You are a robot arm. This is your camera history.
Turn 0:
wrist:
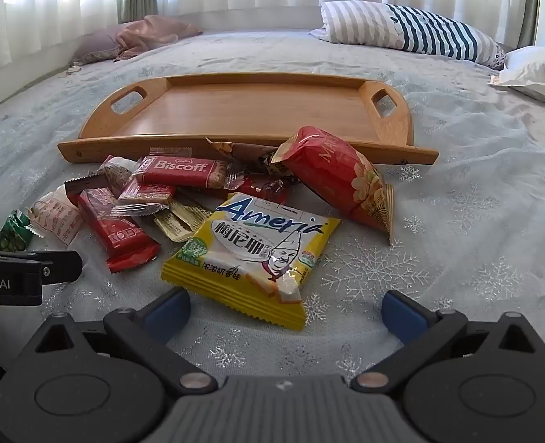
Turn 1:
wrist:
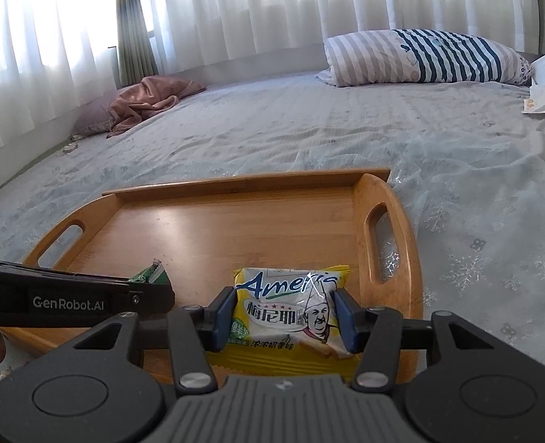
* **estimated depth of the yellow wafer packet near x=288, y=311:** 13 cm
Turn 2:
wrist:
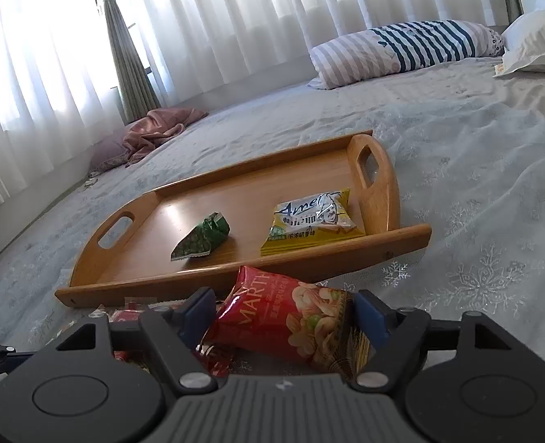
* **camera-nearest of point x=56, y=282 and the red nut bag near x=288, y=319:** the red nut bag near x=288, y=319
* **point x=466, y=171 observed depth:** 24 cm
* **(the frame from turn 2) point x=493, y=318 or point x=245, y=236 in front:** point x=493, y=318
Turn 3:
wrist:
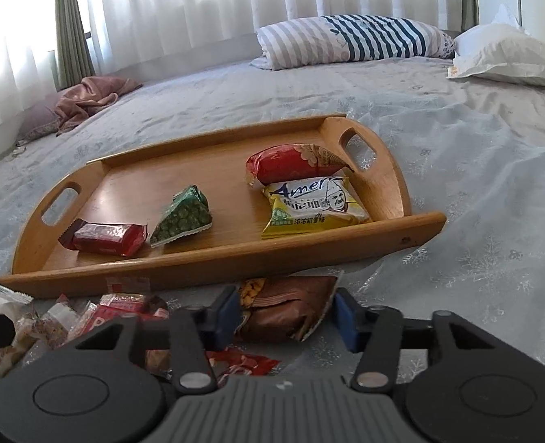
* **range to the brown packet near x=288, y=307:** 13 cm
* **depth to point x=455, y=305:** 14 cm
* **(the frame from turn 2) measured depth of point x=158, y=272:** 28 cm
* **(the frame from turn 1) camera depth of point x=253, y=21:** 132 cm
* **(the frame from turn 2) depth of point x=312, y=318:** 12 cm
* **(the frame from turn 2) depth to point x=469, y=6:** 106 cm
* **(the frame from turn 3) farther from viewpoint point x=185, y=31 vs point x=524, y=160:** point x=185, y=31
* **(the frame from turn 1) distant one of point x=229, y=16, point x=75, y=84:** point x=229, y=16
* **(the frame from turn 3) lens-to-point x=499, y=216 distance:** 19 cm
